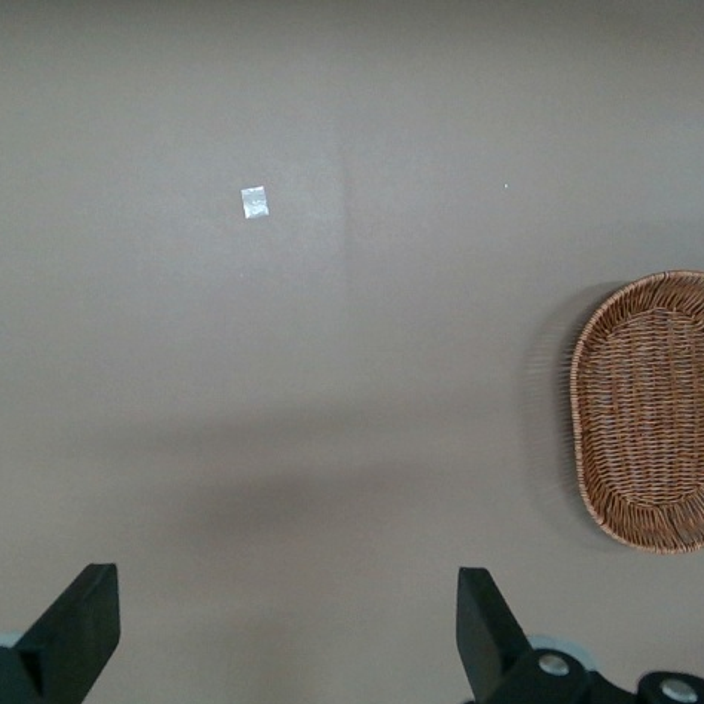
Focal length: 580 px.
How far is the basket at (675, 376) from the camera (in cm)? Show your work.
Real span ≈ 29.2 cm
Edge pixels: (675, 272), (675, 551)
Apparent span = 551 - 272 = 279 px
Distance from the camera = focal length · real span / apparent span = 580 · 29.2 / 279 = 60.7 cm
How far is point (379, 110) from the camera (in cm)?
58.2
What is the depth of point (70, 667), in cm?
11.2
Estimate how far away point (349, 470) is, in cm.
62.2
